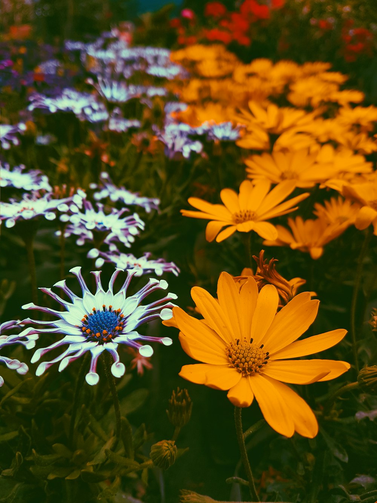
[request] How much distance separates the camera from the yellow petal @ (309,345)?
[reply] 19.7cm
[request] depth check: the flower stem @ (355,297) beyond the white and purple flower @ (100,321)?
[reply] yes
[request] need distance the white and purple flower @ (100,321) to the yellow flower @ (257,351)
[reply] 5.7cm
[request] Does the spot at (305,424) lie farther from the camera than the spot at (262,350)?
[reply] no
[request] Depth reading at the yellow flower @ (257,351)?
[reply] 20.1cm
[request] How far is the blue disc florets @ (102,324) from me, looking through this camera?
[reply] 19.1cm
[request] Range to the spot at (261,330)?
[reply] 20.8cm
